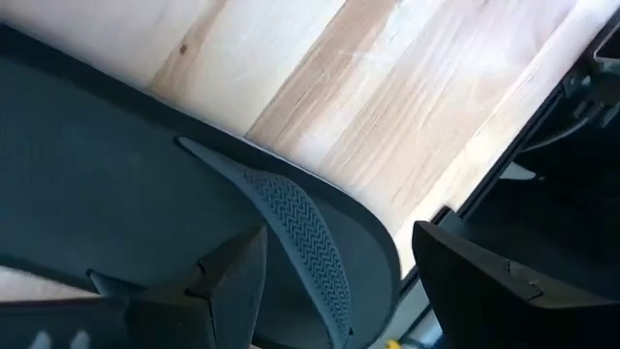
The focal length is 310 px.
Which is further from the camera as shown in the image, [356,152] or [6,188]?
[356,152]

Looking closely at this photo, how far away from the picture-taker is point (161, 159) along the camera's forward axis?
13.2cm

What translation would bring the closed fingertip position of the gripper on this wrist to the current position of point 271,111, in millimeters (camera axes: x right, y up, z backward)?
(-30, 51, -41)

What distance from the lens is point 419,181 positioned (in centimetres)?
21.6

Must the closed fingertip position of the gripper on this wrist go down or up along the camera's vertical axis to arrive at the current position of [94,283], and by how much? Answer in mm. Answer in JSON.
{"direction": "down", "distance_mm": 28}

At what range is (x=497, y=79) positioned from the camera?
0.720 ft

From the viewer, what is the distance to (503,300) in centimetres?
6.4

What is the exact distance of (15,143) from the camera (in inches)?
4.34

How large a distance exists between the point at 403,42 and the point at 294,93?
0.07 m

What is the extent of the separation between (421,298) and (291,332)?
0.12 meters

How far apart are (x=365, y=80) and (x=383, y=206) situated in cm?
8.2

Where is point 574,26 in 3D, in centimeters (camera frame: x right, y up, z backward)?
(20.0, 11.5, -23.7)

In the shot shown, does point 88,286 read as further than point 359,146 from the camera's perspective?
No

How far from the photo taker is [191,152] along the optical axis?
5.27 inches

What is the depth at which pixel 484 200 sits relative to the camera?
256 millimetres

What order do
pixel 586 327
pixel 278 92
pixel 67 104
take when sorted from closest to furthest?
pixel 586 327 → pixel 67 104 → pixel 278 92

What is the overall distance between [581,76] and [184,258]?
0.31 m

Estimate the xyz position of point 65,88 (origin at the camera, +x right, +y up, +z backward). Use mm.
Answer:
(-88, 32, -111)

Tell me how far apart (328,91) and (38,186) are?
13.0 cm

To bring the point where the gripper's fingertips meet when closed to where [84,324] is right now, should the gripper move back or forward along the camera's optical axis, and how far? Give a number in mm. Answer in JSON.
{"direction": "back", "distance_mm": 74}

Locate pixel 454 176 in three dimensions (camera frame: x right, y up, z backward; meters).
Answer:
(0.105, 0.001, -0.232)

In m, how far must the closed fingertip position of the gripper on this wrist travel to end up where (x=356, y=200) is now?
0.09

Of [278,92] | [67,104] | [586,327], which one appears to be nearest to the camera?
[586,327]

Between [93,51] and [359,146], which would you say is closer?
[93,51]

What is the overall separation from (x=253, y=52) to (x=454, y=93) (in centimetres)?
13.7

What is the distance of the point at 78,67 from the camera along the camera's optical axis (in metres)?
0.11

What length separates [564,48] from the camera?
240 mm
